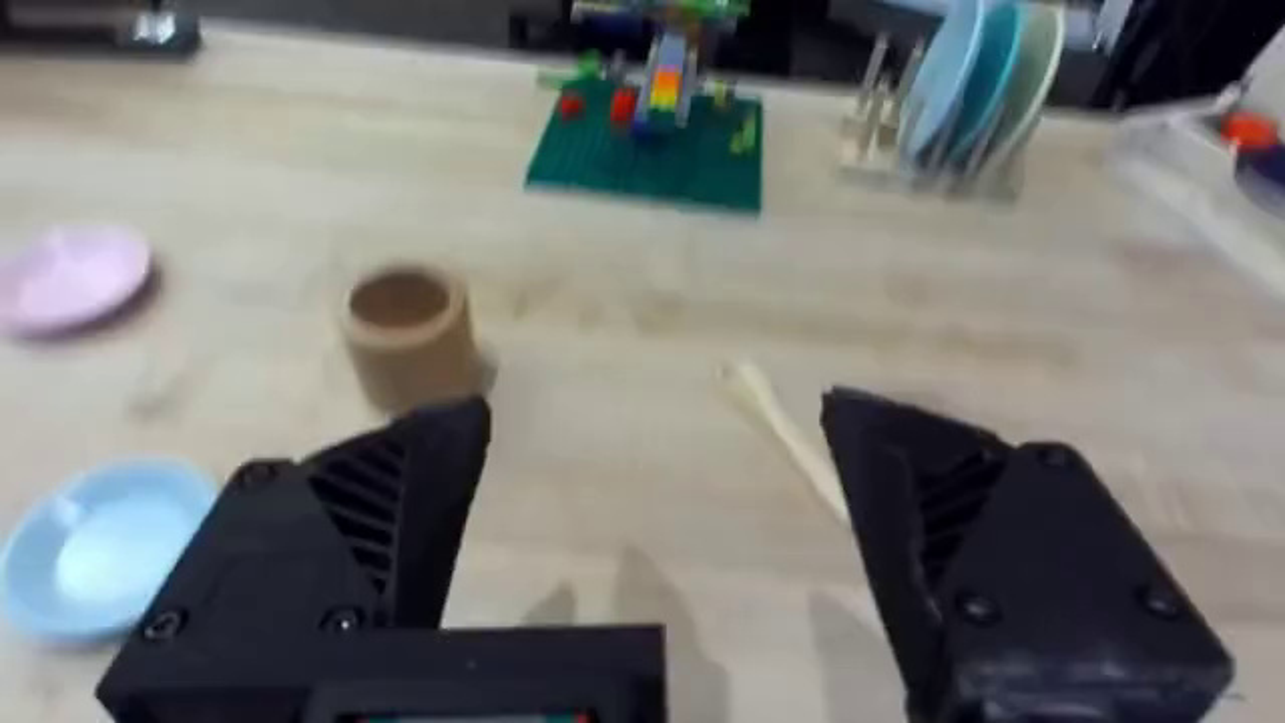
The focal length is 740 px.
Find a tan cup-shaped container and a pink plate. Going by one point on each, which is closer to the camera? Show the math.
Tan cup-shaped container: at (386, 342), depth ≈ 31.6 cm
Pink plate: at (69, 280), depth ≈ 39.7 cm
Compare the depths: 31.6 < 39.7
Closer to the camera: tan cup-shaped container
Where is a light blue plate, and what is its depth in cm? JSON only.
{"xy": [95, 545], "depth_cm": 29.8}
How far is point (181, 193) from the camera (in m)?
0.46
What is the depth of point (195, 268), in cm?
41.5
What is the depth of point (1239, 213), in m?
0.52
